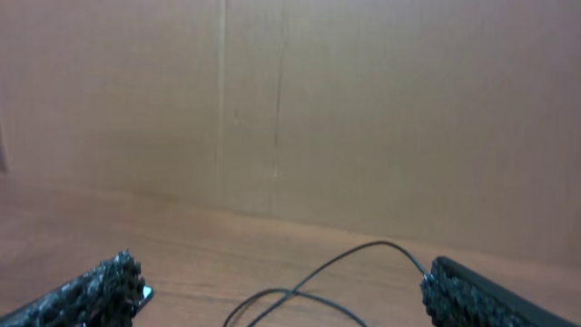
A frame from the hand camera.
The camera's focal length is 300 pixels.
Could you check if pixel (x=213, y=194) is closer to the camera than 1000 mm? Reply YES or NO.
YES
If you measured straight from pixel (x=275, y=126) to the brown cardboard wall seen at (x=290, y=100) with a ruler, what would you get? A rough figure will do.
roughly 67 mm
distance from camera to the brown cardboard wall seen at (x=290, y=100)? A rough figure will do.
roughly 630 mm
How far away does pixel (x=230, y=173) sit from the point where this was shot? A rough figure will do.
roughly 707 mm
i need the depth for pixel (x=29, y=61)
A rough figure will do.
roughly 765 mm
